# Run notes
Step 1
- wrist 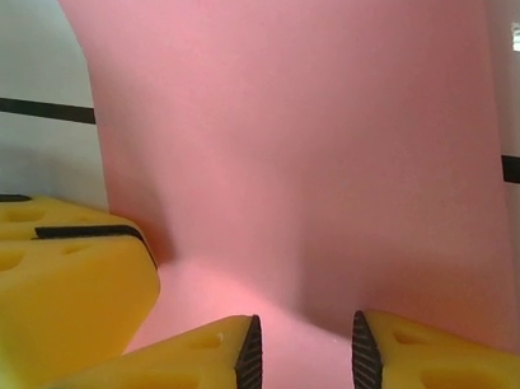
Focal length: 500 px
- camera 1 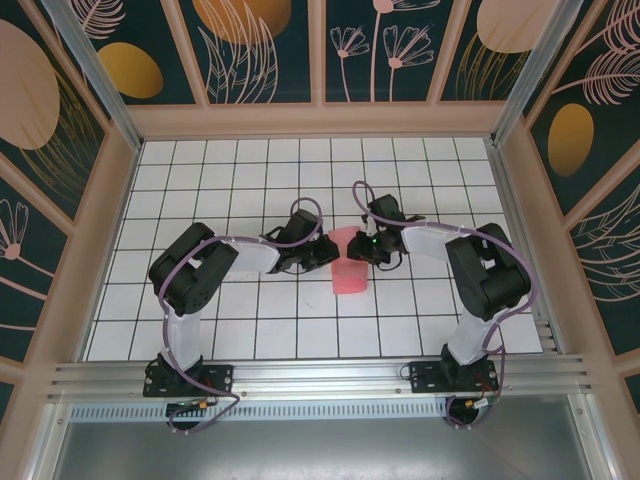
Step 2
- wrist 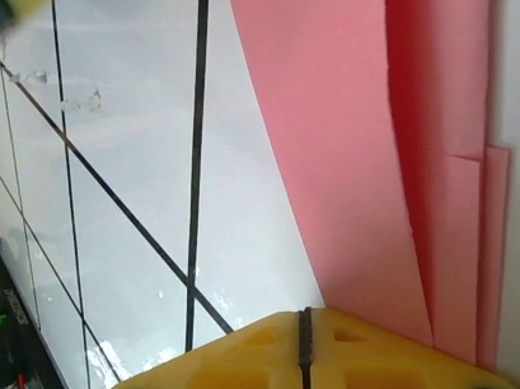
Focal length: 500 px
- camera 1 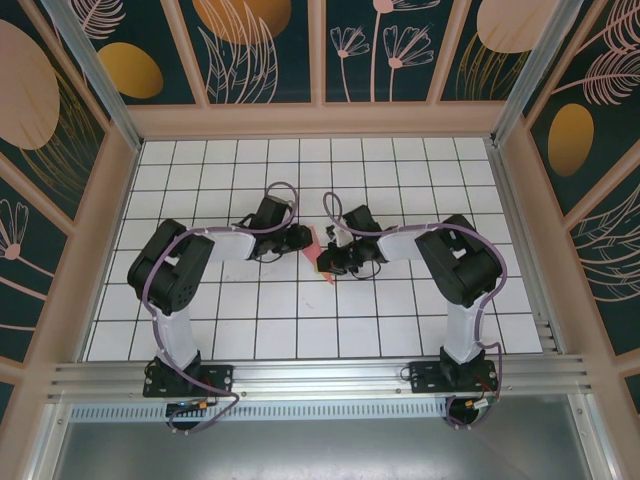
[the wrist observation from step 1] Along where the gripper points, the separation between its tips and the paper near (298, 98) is 1.4 cm.
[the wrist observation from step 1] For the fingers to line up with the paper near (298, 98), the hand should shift 0.2 cm to the left.
